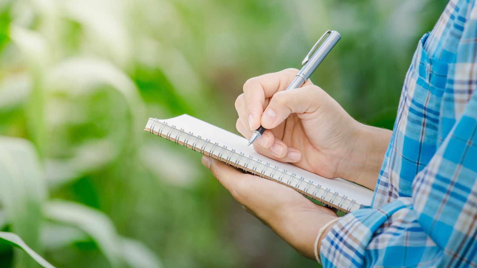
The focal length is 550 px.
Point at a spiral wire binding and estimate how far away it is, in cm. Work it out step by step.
Pixel: (248, 162)
Opposite edges: (151, 125), (352, 205)
Apparent span = √((352 - 151)² + (205 - 125)²) = 216 px
Actual span ≈ 18.1 cm
Distance from the camera = focal length · actual span / apparent span = 550 · 18.1 / 216 = 46.1 cm
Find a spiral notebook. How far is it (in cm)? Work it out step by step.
Pixel: (259, 162)
Opposite edges: (150, 118), (369, 204)
Apparent span = √((369 - 150)² + (204 - 118)²) = 235 px
Actual span ≈ 19.7 cm
Distance from the camera = focal length · actual span / apparent span = 550 · 19.7 / 235 = 46.1 cm
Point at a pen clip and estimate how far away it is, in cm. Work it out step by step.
Pixel: (315, 47)
Opposite edges: (301, 64), (328, 29)
Apparent span = √((328 - 301)² + (64 - 29)²) = 44 px
Actual span ≈ 4.2 cm
Distance from the camera = focal length · actual span / apparent span = 550 · 4.2 / 44 = 52.5 cm
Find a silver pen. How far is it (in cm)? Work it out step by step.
Pixel: (307, 67)
Opposite edges: (248, 144), (335, 31)
Apparent span = √((335 - 248)² + (144 - 31)²) = 143 px
Actual span ≈ 13.4 cm
Distance from the camera = focal length · actual span / apparent span = 550 · 13.4 / 143 = 51.5 cm
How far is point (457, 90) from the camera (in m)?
0.339
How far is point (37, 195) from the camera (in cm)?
52.9
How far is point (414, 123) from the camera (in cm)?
36.9
